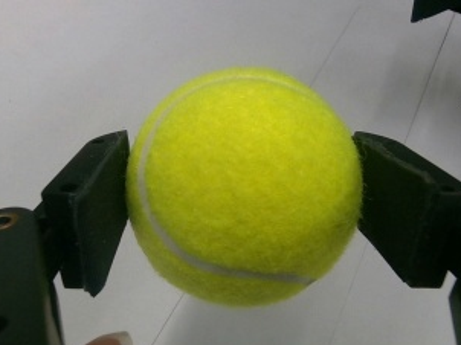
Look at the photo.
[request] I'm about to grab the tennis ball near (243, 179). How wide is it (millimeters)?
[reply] 66 millimeters
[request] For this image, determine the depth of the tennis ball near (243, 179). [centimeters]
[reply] 8.3 centimeters
